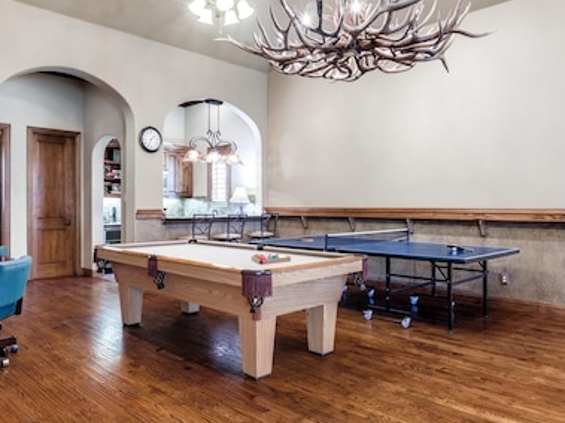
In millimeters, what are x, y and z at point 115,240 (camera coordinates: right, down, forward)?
(-3171, 548, 8239)

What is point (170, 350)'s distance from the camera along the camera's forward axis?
3.68 metres

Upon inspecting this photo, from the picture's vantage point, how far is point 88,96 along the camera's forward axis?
287 inches

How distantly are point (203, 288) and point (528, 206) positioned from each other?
13.4 feet

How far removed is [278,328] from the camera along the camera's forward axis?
449 cm

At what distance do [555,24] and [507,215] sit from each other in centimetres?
216

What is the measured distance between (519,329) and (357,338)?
1.69 meters

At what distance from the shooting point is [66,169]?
23.9 feet

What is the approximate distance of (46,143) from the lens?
23.0 feet

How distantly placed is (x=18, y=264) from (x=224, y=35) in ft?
15.1

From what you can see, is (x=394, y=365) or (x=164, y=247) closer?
(x=394, y=365)

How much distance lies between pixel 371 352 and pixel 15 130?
601 cm

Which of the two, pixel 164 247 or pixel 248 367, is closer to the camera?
pixel 248 367

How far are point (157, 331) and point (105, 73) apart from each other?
360 cm

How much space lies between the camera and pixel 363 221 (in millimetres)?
7019

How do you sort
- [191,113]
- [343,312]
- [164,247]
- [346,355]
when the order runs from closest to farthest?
[346,355]
[164,247]
[343,312]
[191,113]

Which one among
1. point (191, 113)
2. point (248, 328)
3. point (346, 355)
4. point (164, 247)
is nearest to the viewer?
point (248, 328)

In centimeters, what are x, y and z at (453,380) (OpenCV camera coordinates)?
(116, 116, 327)

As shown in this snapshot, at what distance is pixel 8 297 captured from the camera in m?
3.18

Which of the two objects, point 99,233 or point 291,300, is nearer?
point 291,300

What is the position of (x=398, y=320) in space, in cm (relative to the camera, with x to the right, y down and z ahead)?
(118, 114, 487)

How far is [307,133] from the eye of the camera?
24.7 ft

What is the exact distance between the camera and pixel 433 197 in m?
6.23
